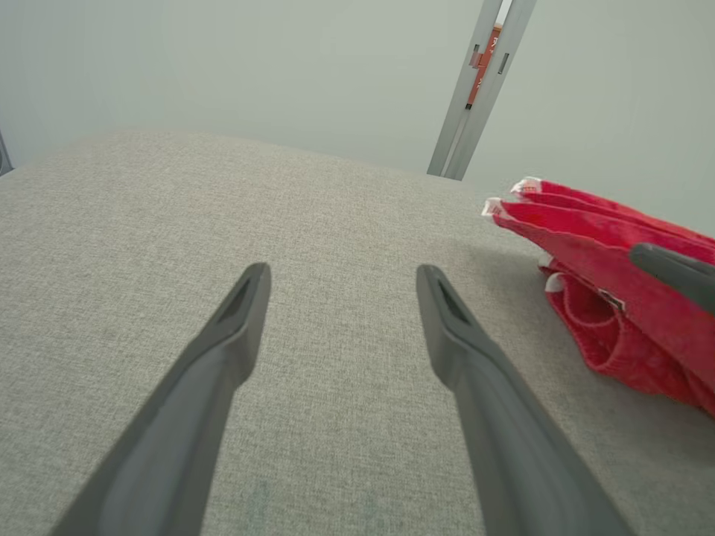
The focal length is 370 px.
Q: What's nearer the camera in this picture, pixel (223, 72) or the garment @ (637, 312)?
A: garment @ (637, 312)
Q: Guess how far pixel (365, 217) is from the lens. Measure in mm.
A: 335
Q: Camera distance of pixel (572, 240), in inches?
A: 8.6
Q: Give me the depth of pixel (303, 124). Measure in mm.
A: 742
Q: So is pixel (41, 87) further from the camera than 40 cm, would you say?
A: yes
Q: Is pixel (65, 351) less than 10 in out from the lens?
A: yes
